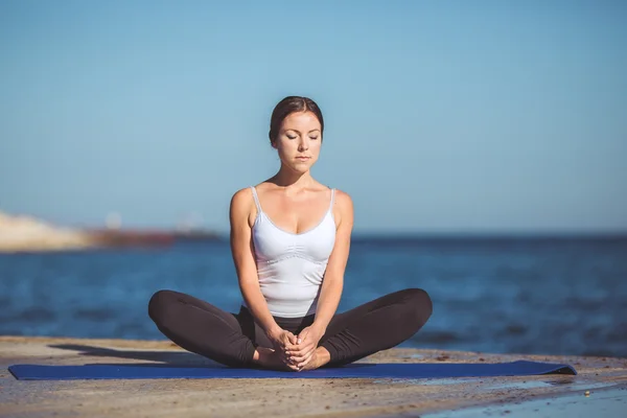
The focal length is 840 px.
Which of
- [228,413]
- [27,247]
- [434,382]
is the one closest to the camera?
[228,413]

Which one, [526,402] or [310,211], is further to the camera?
[310,211]

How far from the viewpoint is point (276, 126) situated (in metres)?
3.96

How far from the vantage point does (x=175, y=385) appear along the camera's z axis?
3.49 m

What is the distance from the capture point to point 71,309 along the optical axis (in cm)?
1530

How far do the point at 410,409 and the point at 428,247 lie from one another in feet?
239

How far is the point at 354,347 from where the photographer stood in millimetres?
3928

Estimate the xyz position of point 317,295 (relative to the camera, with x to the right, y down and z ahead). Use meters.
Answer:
(0.02, 0.41, 3.99)

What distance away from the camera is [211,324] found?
3.83 m

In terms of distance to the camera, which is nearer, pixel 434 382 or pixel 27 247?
pixel 434 382

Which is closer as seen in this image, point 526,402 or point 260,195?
point 526,402

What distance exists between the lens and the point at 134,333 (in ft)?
36.4

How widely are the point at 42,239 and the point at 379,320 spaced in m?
69.1

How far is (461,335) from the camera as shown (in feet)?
36.3

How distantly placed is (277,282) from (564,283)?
19.5 meters

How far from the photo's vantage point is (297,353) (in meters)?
3.71

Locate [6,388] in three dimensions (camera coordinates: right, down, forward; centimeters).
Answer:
(-125, 73, 343)

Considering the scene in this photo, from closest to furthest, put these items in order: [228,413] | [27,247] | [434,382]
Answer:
[228,413], [434,382], [27,247]

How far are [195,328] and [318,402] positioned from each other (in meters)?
0.95

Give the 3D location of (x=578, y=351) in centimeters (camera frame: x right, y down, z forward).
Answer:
(307, 165, 973)

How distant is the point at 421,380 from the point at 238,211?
113 cm

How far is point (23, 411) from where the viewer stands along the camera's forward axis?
9.58 ft

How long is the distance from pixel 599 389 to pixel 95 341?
3.62 meters
